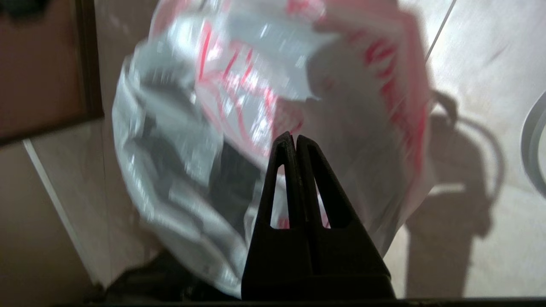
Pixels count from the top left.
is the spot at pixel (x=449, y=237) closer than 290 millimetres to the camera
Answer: no
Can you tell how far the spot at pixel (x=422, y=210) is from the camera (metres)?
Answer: Roughly 0.454 metres.
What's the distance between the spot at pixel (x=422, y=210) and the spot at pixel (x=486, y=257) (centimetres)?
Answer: I'd say 13.0 centimetres.
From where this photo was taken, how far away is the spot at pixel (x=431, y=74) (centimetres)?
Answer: It's 37.2 centimetres away.
